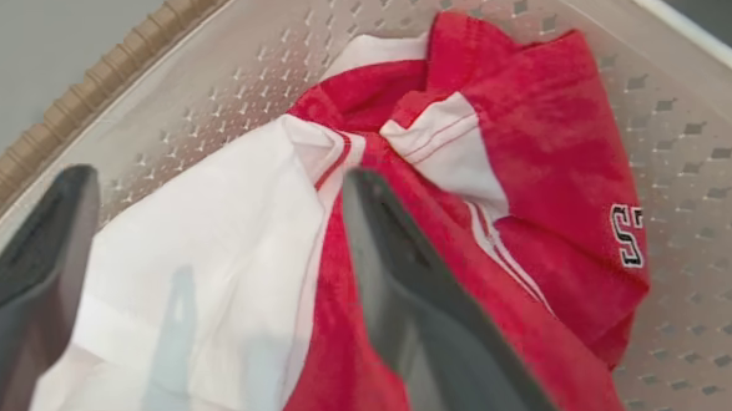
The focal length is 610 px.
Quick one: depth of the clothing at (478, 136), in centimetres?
~25.6cm.
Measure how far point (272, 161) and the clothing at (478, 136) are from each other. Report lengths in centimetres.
~8.3cm.
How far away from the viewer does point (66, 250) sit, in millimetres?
~80mm.
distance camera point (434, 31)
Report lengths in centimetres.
~27.2cm.
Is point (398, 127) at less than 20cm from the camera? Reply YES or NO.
NO.
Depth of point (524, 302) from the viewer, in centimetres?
~26.1cm.
